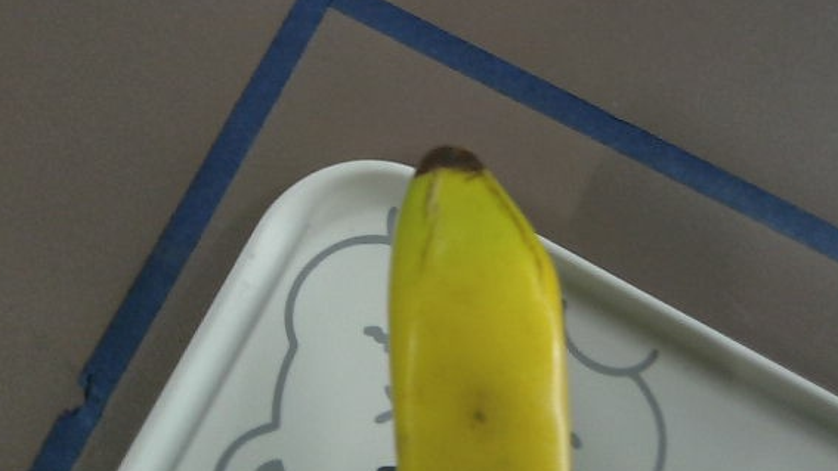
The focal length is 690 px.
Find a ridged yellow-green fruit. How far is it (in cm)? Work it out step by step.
Location: (476, 309)
Edge pixels: (391, 325), (560, 315)
Size in the image = √((560 - 391)² + (325 - 315)²) = 169 px
Actual size ≈ 3.0 cm
Depth = focal length · actual size / size in the image = 690 · 3.0 / 169 = 12.2 cm
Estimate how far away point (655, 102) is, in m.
0.210
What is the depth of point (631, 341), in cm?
19.5
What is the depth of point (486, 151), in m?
0.204
